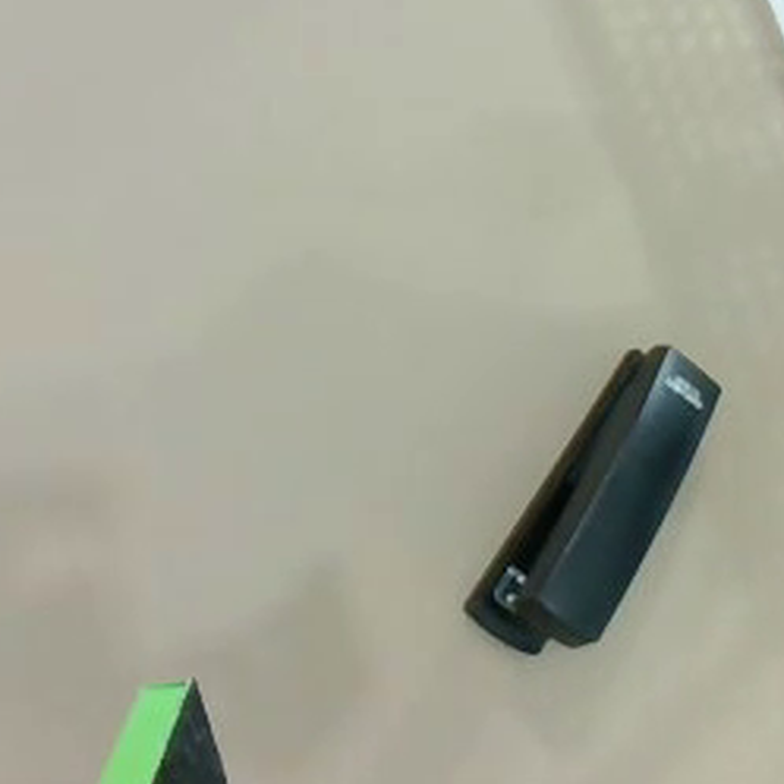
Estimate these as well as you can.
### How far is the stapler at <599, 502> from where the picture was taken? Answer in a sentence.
It's roughly 0.377 m from the lens.

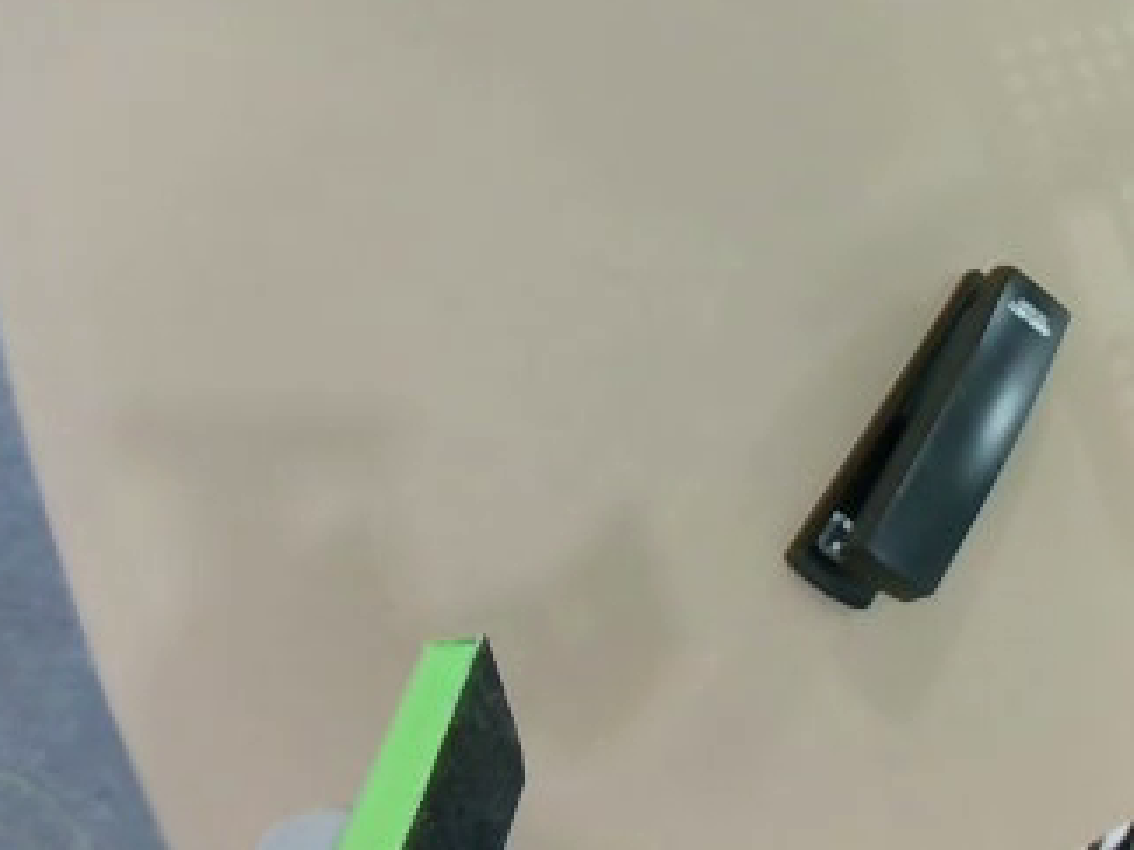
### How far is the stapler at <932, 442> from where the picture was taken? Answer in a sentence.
It's roughly 0.377 m from the lens.

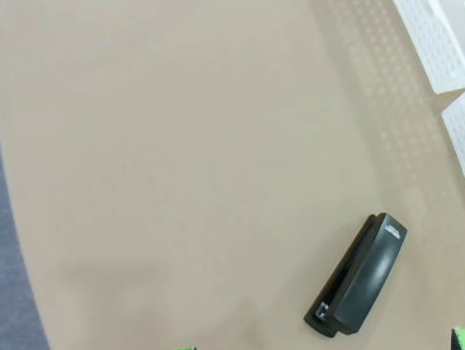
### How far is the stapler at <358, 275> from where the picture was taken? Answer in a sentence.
It's roughly 0.378 m from the lens.

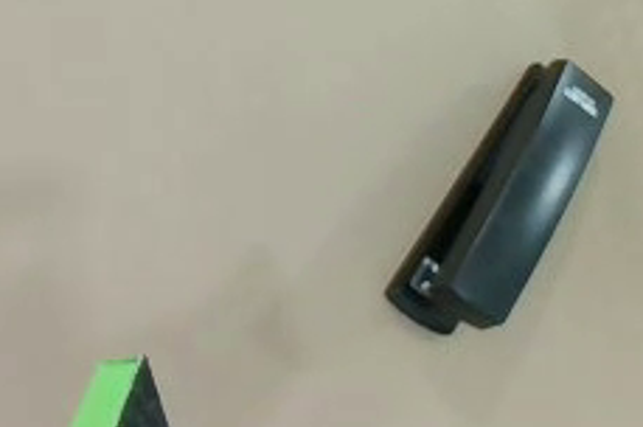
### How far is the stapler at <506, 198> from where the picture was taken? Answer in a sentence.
It's roughly 0.378 m from the lens.

